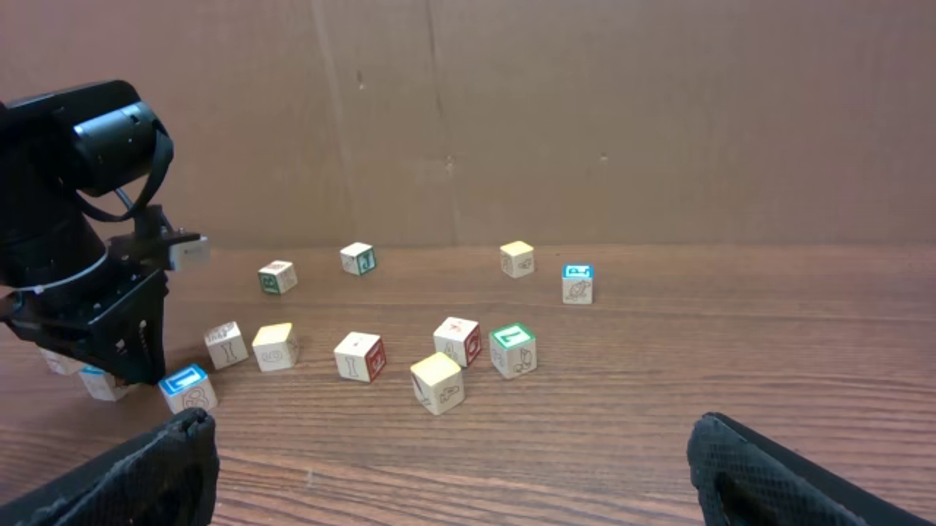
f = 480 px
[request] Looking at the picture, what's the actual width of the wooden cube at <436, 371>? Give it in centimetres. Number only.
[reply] 4.1
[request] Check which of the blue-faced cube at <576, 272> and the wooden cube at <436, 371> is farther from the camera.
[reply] blue-faced cube
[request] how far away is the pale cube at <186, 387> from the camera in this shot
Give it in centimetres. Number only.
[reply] 37.2
